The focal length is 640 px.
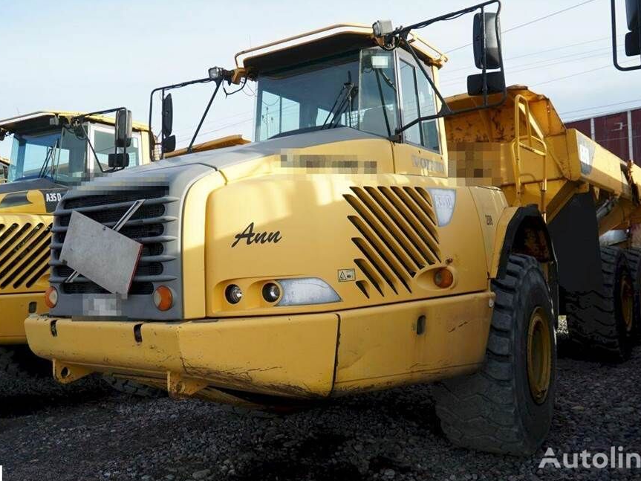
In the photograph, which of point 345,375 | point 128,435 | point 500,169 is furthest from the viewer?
point 500,169

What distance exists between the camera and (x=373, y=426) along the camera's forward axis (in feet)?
14.2

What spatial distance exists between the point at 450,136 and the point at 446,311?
3260mm

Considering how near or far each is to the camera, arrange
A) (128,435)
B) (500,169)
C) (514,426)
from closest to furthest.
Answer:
(514,426) < (128,435) < (500,169)

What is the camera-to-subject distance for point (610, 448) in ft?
12.6

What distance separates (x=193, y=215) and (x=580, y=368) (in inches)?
175

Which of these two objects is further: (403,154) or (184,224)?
(403,154)

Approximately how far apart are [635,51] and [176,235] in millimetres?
2593

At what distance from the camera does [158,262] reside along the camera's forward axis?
10.1 feet

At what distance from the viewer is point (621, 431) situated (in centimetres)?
412

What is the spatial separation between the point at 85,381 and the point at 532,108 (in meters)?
5.22

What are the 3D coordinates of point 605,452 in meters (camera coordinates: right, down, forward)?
(1.69, 1.25, 3.80)

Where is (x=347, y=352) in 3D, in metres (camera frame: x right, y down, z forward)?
(0.13, 0.52, 3.00)

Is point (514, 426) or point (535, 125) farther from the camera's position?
point (535, 125)

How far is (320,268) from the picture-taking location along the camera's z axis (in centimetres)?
302

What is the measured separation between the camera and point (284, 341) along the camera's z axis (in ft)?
9.57

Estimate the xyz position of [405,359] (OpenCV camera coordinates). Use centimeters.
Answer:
(43, 60, 321)

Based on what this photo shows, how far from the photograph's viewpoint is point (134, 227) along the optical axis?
3.21 metres

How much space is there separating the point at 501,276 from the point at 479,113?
268 centimetres

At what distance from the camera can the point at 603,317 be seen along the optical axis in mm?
6078

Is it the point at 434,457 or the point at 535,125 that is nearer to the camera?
the point at 434,457

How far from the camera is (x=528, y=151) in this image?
571cm

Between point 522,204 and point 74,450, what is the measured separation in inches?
163
